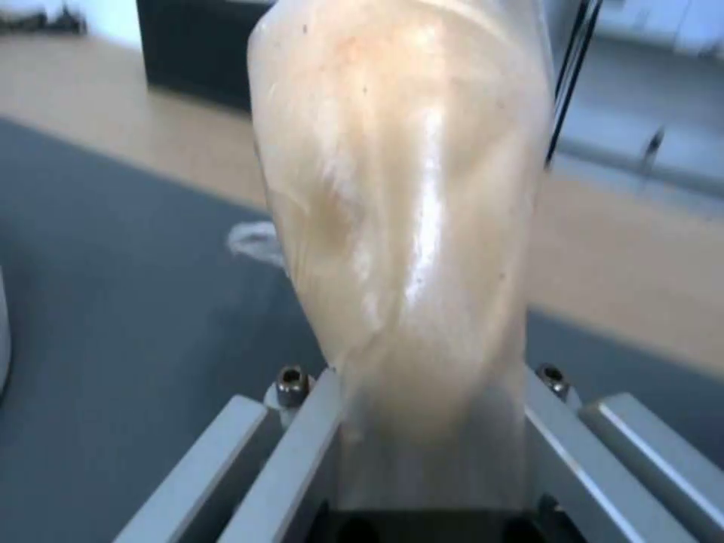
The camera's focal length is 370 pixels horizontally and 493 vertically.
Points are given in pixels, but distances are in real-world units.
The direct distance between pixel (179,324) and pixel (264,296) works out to 4.4 centimeters.
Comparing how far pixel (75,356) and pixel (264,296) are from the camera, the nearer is pixel (75,356).
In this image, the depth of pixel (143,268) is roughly 20.8 centimeters.
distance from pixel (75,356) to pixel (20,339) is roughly 2.7 centimeters
